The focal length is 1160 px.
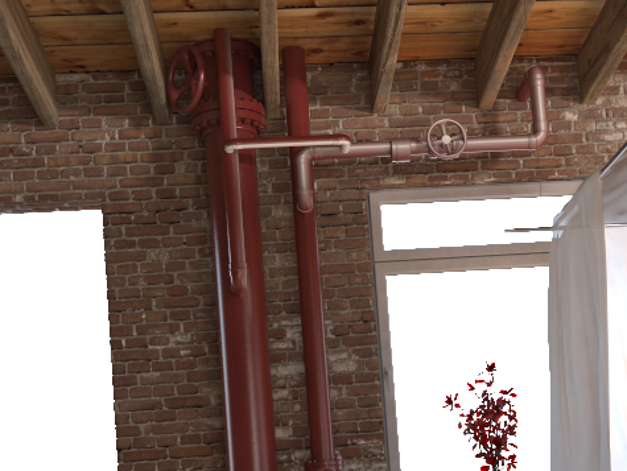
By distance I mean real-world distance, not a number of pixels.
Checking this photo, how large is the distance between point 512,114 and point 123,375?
101 inches

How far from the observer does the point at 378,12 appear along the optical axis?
5.99 meters

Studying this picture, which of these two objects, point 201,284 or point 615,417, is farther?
point 201,284

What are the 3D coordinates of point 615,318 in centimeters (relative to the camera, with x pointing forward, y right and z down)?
(507, 133, 36)

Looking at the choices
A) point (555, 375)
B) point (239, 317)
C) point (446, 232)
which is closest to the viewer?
point (555, 375)

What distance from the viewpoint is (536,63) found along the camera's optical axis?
22.0 feet

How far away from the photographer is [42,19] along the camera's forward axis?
602 centimetres

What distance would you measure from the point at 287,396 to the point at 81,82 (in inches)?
79.2

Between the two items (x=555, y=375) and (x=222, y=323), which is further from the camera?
(x=222, y=323)

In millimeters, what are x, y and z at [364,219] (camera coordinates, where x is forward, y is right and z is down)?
(6458, 280, -83)

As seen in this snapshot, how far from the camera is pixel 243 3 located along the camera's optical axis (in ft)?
19.6

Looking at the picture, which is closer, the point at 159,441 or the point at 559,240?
the point at 559,240

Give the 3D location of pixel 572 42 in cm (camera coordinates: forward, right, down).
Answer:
(655, 141, -104)

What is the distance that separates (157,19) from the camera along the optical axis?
6.07m

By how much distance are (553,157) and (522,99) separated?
36 centimetres

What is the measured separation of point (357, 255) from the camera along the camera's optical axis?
21.0ft

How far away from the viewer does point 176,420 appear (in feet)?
20.2

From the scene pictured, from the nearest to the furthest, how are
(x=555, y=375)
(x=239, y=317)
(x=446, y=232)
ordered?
1. (x=555, y=375)
2. (x=239, y=317)
3. (x=446, y=232)

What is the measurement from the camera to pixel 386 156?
618 cm

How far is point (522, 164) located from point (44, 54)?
8.45 ft

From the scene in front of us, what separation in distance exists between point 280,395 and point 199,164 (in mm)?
1323

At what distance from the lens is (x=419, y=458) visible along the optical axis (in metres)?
6.23

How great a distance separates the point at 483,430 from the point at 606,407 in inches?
68.8
